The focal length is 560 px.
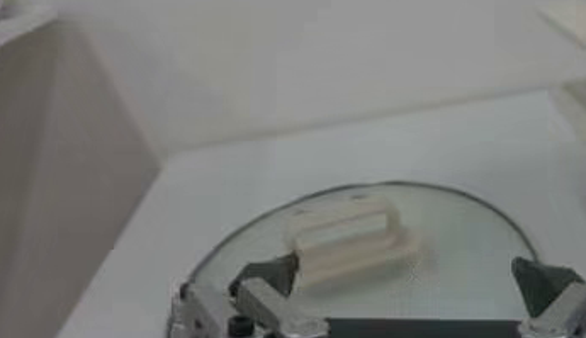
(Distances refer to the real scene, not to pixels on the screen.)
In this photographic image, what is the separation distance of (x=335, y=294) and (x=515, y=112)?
325 mm

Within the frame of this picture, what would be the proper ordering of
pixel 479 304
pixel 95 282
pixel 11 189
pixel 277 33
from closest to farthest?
pixel 479 304
pixel 95 282
pixel 277 33
pixel 11 189

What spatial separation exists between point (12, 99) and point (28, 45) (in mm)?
76

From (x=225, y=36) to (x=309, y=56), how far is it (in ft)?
0.329

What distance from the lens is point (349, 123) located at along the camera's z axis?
0.689 metres

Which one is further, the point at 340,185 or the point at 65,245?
the point at 65,245

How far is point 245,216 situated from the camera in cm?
56.0

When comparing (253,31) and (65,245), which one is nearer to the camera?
(253,31)

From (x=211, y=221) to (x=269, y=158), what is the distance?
0.391ft

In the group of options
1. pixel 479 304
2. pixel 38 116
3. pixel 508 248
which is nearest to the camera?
pixel 479 304

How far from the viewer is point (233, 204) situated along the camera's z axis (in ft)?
1.915

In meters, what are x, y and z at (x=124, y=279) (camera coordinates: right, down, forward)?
(-0.142, 0.094, 0.522)

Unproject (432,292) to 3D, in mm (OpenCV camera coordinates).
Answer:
(103, 91, 408)

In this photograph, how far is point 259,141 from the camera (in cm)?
69.9

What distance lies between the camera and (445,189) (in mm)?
512

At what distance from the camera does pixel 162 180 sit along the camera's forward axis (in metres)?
0.670

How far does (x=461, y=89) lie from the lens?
0.662m

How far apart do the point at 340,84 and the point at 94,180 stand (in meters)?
0.346

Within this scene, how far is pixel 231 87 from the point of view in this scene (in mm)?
693

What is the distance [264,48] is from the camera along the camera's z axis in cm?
66.3

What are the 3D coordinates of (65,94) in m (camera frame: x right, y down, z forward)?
(-0.268, -0.091, 0.717)

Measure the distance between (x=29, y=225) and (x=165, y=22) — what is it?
13.76 inches

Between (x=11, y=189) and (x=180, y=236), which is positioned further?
(x=11, y=189)
